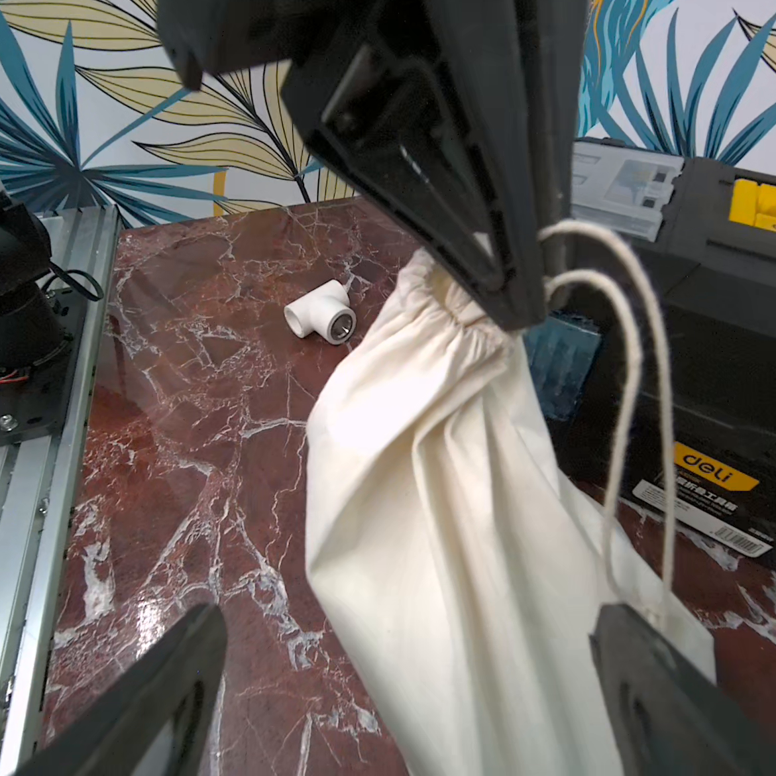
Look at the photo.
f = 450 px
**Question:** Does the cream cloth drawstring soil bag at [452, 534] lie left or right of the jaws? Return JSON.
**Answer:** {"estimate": "right"}

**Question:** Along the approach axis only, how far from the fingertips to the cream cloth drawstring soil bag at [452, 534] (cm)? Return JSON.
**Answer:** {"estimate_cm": 3.1}

